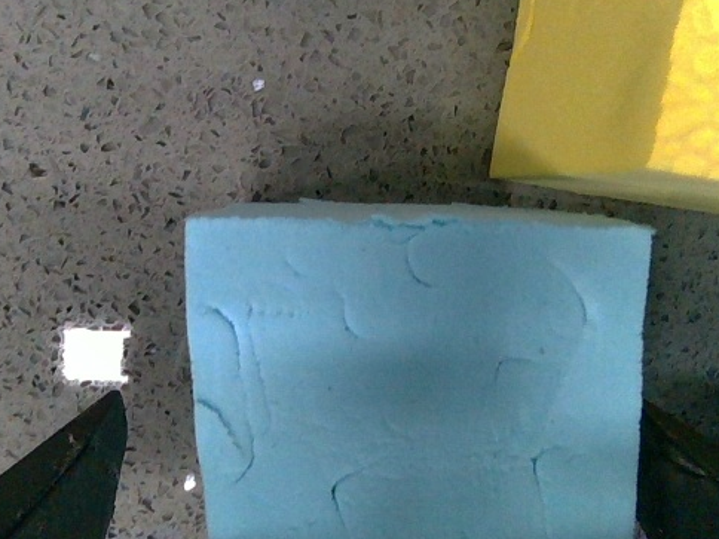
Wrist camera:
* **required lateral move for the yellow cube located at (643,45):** right
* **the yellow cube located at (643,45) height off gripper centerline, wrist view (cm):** up: 5.8
